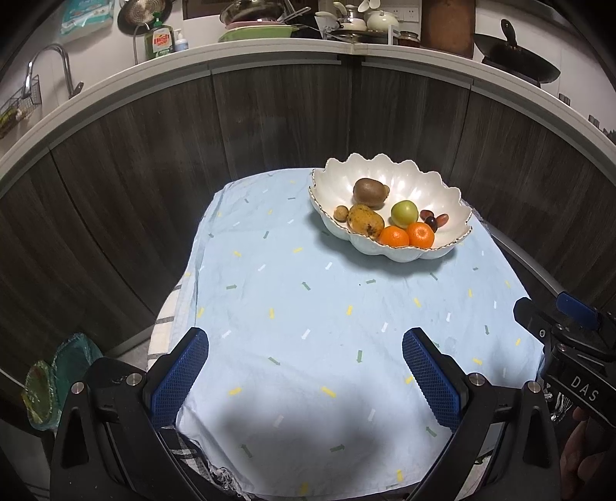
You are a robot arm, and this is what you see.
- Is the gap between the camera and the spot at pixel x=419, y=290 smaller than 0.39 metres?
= Yes.
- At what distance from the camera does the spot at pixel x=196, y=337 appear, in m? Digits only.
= 0.092
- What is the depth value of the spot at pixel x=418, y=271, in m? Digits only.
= 0.324
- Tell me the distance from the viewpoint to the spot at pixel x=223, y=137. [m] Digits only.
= 0.492
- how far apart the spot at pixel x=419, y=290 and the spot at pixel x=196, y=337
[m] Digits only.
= 0.295
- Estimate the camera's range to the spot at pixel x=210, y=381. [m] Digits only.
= 0.223
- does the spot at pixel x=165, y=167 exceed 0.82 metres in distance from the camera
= No.
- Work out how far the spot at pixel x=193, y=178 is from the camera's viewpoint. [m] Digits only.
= 0.510
